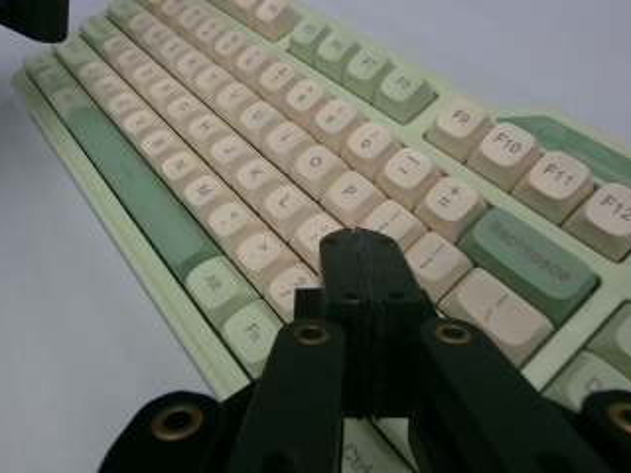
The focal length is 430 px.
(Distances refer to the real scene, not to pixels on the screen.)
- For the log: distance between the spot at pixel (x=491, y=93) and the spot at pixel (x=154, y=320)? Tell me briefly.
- It comes to 184 millimeters.
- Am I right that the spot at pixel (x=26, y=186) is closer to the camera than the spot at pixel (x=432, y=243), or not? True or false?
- False.
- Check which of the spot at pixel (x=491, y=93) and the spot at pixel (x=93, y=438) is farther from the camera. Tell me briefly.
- Probably the spot at pixel (x=491, y=93).
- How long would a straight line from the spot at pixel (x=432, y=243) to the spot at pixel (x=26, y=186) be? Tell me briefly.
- About 214 millimeters.
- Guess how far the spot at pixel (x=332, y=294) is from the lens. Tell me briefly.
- About 78 millimeters.
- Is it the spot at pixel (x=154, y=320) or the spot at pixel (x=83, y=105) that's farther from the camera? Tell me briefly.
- The spot at pixel (x=83, y=105) lies farther out.
